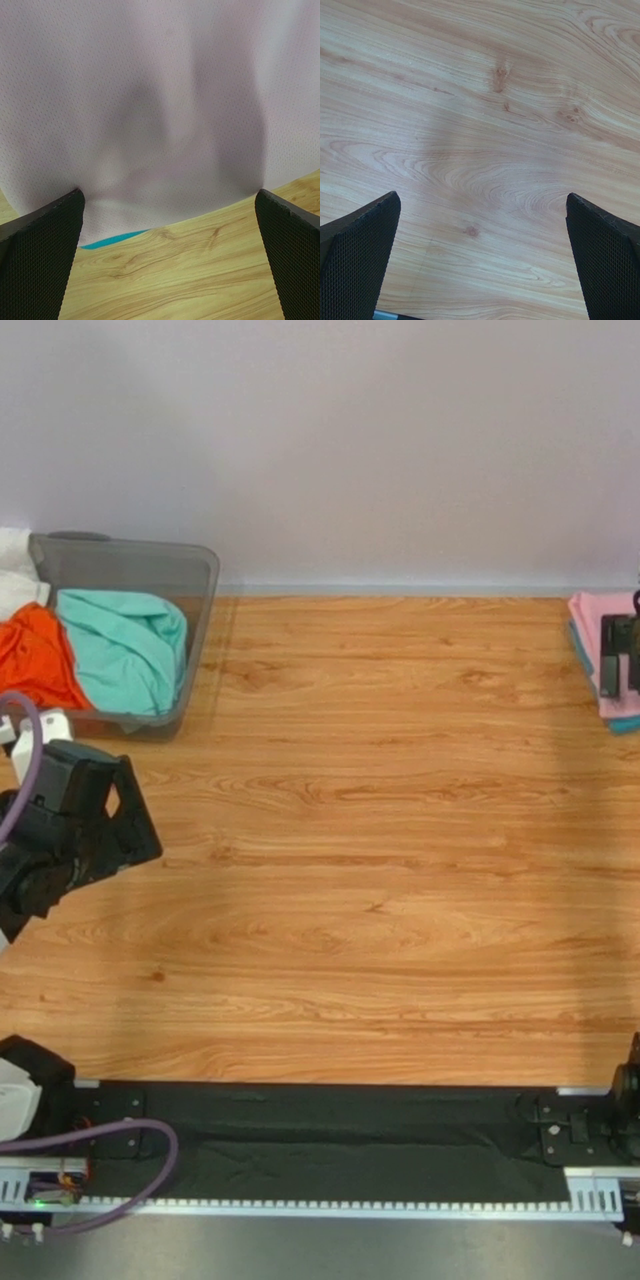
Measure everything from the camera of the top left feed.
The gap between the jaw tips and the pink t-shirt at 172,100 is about 49 mm.
